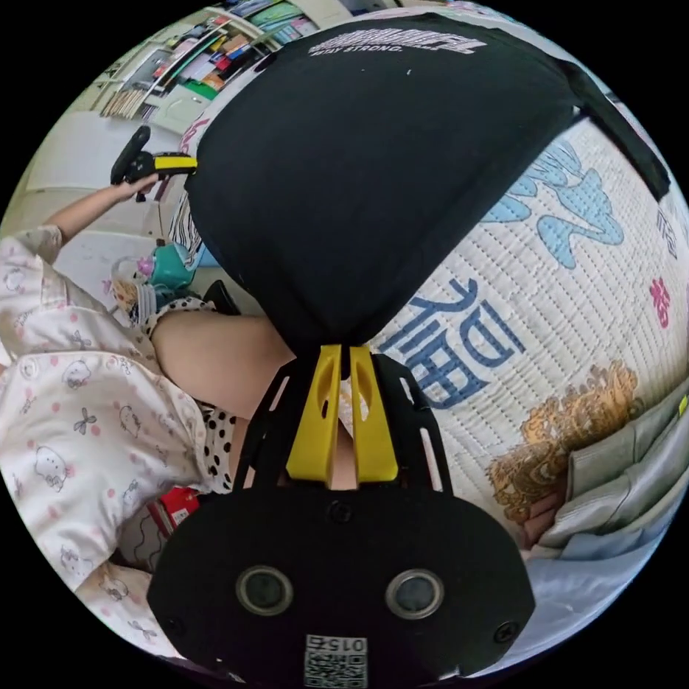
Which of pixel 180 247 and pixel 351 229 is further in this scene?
pixel 180 247

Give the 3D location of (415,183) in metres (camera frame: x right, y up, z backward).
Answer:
(0.062, 0.144, -0.148)

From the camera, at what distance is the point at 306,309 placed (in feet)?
0.706

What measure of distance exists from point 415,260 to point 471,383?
4.64 inches

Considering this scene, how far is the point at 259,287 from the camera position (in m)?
0.241

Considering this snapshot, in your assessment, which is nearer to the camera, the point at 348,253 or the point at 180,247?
the point at 348,253

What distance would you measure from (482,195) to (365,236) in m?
0.111

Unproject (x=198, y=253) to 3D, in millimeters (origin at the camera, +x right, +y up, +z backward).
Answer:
(-731, 466, -842)

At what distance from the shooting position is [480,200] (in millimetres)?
127

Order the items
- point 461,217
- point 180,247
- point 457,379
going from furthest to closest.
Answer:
point 180,247
point 457,379
point 461,217

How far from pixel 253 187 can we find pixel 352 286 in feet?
0.727

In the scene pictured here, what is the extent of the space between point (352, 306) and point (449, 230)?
0.108 metres

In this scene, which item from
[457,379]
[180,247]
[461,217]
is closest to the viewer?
[461,217]

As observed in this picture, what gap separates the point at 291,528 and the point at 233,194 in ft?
1.278

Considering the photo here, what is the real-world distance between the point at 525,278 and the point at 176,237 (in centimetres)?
157.7

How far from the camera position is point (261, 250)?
9.13 inches

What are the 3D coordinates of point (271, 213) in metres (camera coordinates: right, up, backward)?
(-0.089, 0.162, -0.220)

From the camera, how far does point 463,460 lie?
0.553 ft

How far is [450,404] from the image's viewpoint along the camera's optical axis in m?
0.168

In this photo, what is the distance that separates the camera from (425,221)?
0.150 m

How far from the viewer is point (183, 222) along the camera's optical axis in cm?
87.6

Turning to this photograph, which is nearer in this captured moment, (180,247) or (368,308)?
(368,308)

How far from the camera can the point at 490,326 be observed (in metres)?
0.160
